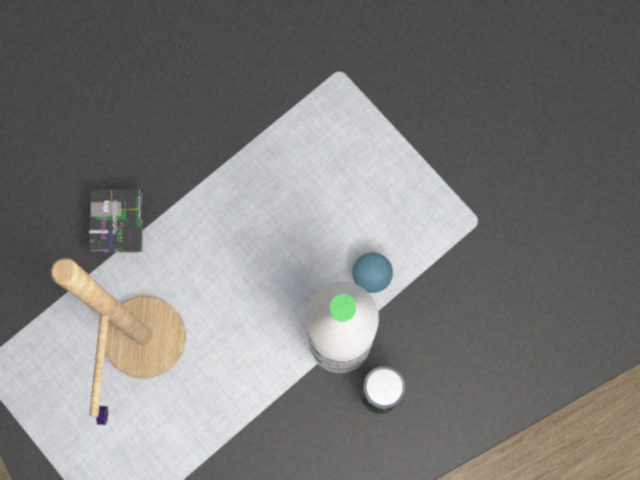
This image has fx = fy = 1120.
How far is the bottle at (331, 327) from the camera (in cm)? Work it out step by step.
Actual size ≈ 8.3 cm
Opposite edges: (307, 327), (376, 327)
Apparent size = 376 - 307 = 69 px
Distance from the camera = focal length * actual size / apparent size = 1120 * 8.3 / 69 = 134.7 cm
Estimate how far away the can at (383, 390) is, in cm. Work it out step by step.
Actual size ≈ 5.1 cm
Opposite edges: (364, 381), (400, 399)
Apparent size = sqrt((400 - 364)^2 + (399 - 381)^2) = 40 px
Distance from the camera = focal length * actual size / apparent size = 1120 * 5.1 / 40 = 142.8 cm
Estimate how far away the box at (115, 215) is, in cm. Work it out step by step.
Actual size ≈ 9.1 cm
Opposite edges: (115, 189), (115, 252)
Apparent size = 252 - 189 = 63 px
Distance from the camera = focal length * actual size / apparent size = 1120 * 9.1 / 63 = 161.8 cm
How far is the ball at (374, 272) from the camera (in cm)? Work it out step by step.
Actual size ≈ 5.5 cm
Opposite edges: (356, 260), (389, 282)
Apparent size = sqrt((389 - 356)^2 + (282 - 260)^2) = 40 px
Distance from the camera = focal length * actual size / apparent size = 1120 * 5.5 / 40 = 154.0 cm
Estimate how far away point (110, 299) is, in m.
1.259
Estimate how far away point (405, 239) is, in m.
1.607
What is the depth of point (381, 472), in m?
1.538
